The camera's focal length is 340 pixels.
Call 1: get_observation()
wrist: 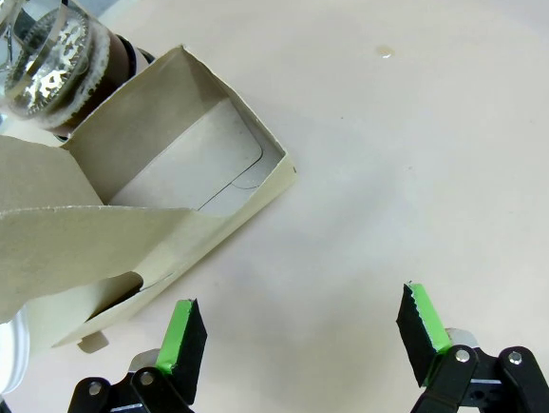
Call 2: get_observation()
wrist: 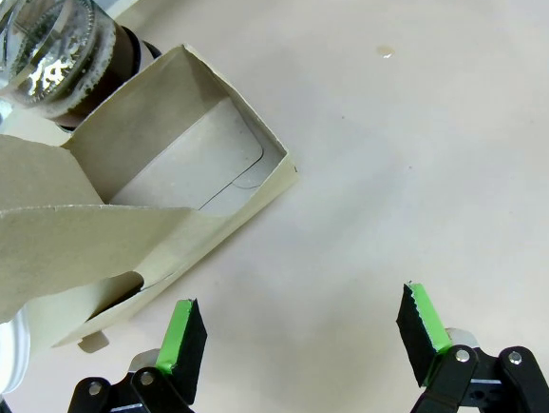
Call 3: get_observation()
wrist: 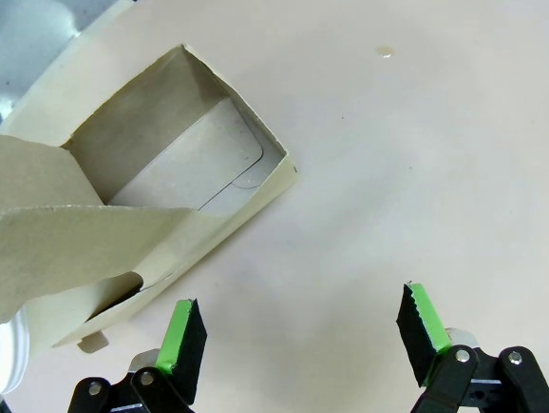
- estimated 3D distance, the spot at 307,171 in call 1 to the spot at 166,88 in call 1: 11.2 cm.
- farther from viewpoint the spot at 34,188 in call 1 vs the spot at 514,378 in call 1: The spot at 34,188 in call 1.
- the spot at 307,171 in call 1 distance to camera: 24.5 cm.
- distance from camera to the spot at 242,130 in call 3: 25.5 cm.
